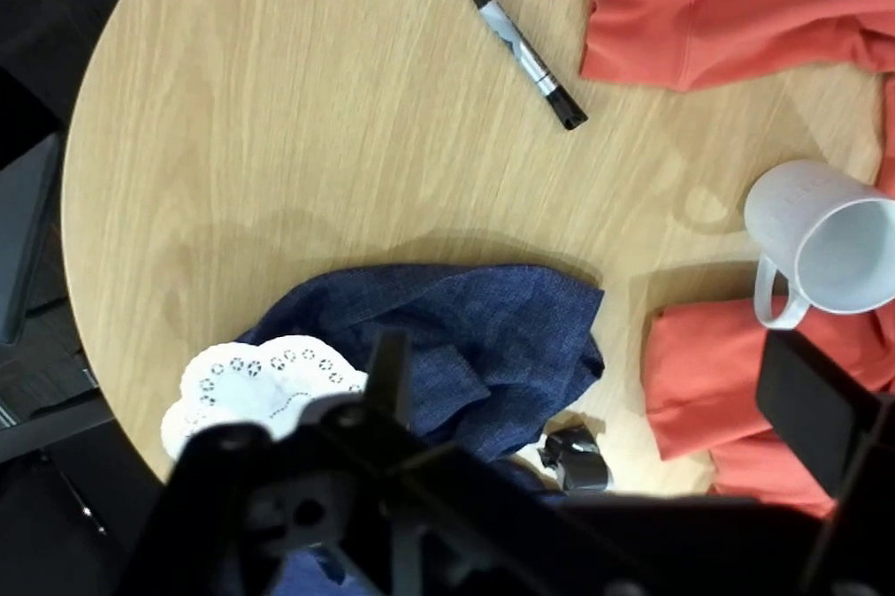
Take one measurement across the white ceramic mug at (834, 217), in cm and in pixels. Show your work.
Actual size ≈ 11.7 cm
Edge pixels: (828, 164), (846, 314)
Apparent size = √((846 − 828)² + (314 − 164)²) = 151 px
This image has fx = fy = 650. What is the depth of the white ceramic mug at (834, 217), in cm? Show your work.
Depth = focal length × actual size / apparent size = 650 × 11.7 / 151 = 50.4 cm
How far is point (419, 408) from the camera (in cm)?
61.1
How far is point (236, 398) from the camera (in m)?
0.580
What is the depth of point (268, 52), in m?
0.540
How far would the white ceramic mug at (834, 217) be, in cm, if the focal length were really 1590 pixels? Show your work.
Depth = focal length × actual size / apparent size = 1590 × 11.7 / 151 = 123.2 cm
